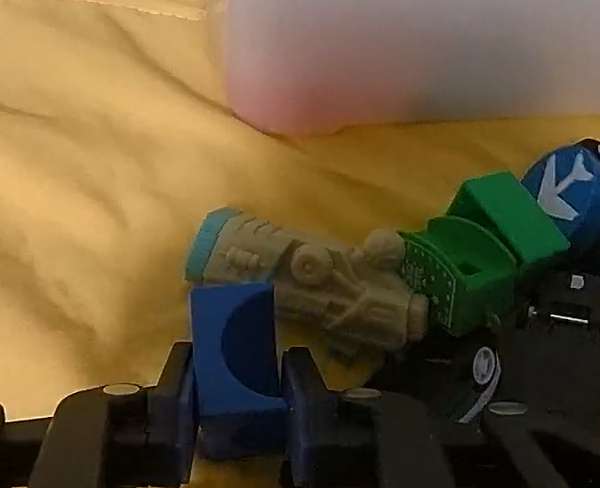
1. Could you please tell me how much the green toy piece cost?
Can't tell from the photo
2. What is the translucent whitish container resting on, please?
The translucent container is resting on the yellow fabric.
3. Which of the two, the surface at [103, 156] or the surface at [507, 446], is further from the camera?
the surface at [103, 156]
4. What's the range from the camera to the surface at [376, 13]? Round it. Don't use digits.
nineteen centimetres
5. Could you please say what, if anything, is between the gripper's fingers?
A blue block with a curved notch
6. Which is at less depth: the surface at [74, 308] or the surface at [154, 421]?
the surface at [154, 421]
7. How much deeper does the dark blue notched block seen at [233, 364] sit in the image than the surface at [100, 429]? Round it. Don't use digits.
five centimetres
